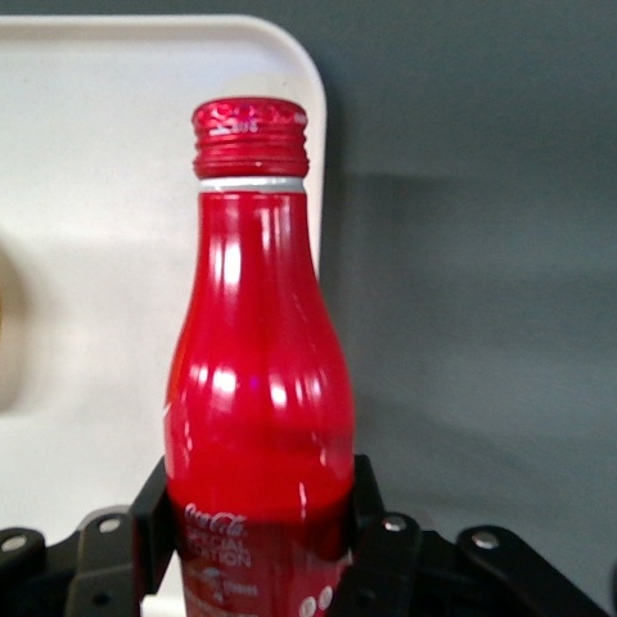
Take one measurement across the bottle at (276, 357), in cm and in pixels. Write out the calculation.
Physical size ~ 3.8 cm
Opposite edges: (174, 357), (342, 357)
Apparent size = 342 - 174 = 168 px
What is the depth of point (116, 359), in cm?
21.7
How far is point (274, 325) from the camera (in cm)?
10.4
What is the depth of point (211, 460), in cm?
10.5
